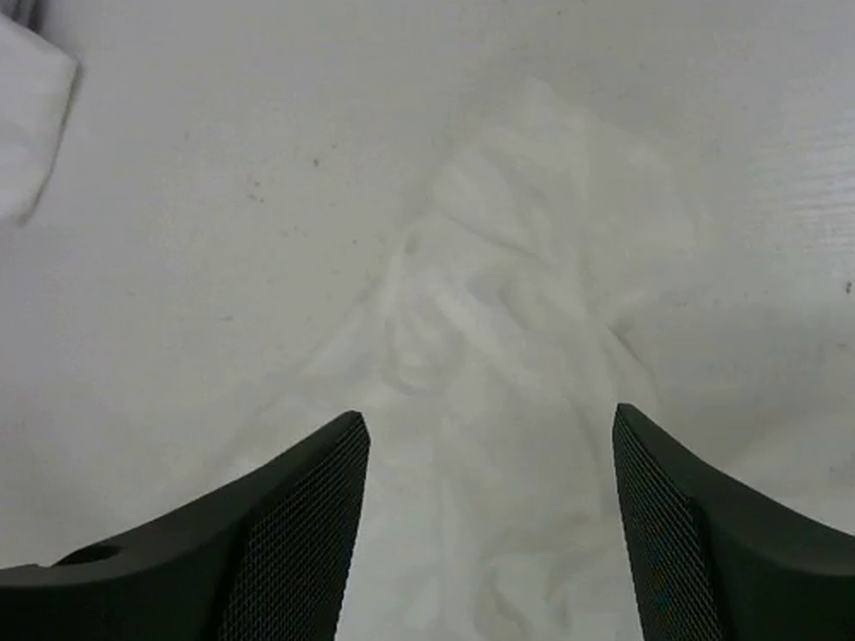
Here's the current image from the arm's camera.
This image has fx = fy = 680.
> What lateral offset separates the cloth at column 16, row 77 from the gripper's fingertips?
Should be 27.4 centimeters left.
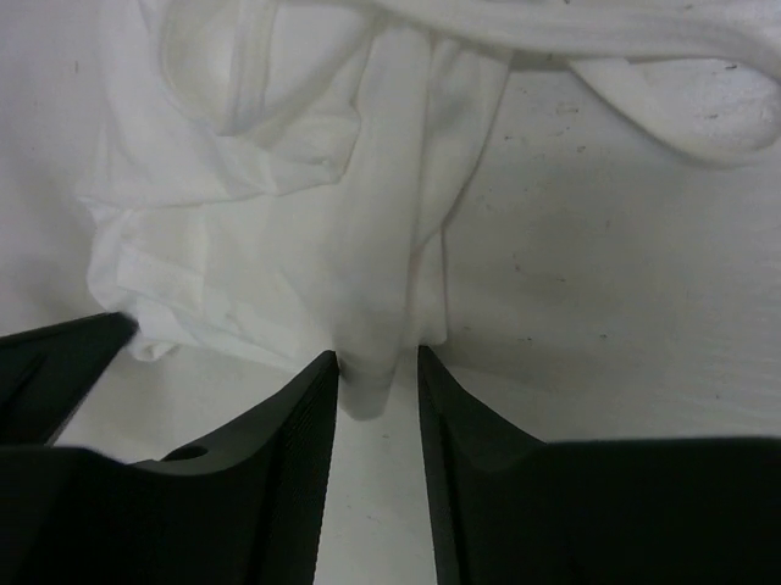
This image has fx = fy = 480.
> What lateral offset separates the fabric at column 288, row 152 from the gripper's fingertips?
Should be 2.6 centimeters left.
